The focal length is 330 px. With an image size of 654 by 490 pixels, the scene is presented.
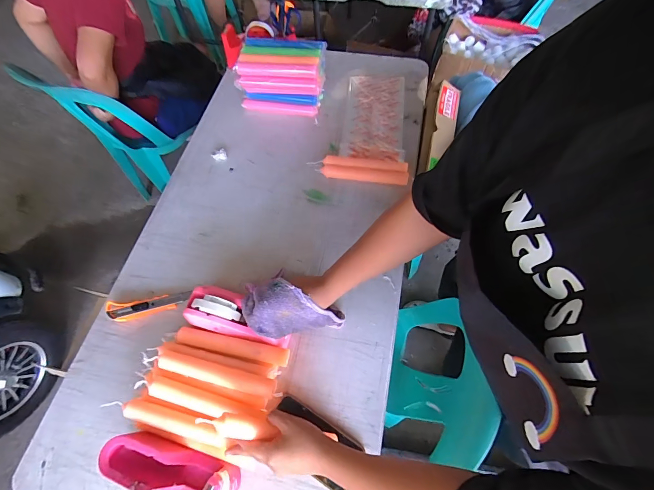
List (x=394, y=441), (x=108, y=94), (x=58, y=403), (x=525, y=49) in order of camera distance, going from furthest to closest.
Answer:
1. (x=525, y=49)
2. (x=394, y=441)
3. (x=108, y=94)
4. (x=58, y=403)

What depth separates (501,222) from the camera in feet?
0.948

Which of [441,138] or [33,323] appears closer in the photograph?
[441,138]

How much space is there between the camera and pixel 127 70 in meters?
1.013

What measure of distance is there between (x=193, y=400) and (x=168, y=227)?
15.65 inches

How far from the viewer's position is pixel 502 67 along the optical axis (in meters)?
1.321

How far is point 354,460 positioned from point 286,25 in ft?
3.203

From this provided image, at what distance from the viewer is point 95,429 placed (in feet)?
1.883

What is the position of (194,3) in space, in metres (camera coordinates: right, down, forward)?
(-0.636, -1.160, 1.582)

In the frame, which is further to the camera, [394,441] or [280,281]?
[394,441]

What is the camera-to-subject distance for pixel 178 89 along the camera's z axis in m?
1.174

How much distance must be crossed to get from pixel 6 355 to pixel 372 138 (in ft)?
4.598

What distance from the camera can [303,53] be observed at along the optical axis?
779 millimetres

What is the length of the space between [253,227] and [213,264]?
4.70 inches

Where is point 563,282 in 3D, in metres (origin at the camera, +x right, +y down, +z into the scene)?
(0.177, 0.028, 0.246)

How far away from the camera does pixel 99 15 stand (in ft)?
3.563

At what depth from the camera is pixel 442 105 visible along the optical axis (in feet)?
2.671

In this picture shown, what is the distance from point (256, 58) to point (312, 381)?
0.741 meters

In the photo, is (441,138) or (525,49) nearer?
(441,138)

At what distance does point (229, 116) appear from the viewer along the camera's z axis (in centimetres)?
86.5

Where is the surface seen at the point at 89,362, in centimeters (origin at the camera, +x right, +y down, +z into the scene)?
(-45.1, 22.2, 62.5)

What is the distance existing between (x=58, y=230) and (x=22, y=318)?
464 mm

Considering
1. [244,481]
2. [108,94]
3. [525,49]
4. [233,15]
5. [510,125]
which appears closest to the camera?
[510,125]
